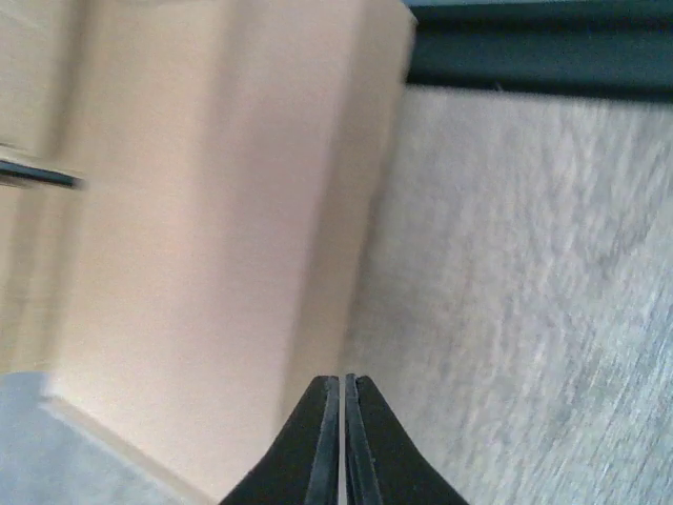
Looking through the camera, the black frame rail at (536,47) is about 5.3 inches away.
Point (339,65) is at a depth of 5.2 inches.
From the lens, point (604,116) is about 5.0 inches away.
